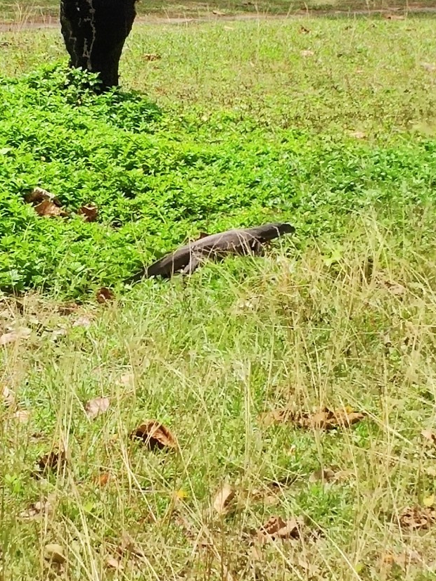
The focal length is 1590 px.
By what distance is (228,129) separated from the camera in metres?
8.60

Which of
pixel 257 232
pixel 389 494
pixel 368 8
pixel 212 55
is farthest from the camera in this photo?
pixel 368 8

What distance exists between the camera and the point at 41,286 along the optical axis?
241 inches

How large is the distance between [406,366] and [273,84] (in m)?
5.29

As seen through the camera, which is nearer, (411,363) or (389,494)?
(389,494)

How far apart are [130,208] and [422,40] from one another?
5.69 metres

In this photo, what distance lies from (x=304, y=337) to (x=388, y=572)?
5.50ft

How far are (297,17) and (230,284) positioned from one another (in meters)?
8.28

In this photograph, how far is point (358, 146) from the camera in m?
8.14

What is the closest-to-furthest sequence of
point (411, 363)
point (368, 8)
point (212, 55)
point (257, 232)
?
point (411, 363), point (257, 232), point (212, 55), point (368, 8)

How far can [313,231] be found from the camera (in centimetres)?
658

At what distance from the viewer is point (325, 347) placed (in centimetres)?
527

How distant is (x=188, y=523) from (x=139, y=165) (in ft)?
12.4

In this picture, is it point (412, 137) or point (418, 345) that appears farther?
point (412, 137)

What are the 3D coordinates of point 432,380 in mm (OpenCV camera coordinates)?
(644, 269, 4828)

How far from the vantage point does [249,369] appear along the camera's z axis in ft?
16.5

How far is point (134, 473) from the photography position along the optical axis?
14.3 feet

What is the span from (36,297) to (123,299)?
329mm

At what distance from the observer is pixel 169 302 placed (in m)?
5.81

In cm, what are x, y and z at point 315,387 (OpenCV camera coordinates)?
(30, 30, 494)

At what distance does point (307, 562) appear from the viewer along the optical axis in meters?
3.84

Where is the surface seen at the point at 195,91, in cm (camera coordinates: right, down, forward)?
(-14, -124, 984)

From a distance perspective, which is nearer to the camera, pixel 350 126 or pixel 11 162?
pixel 11 162
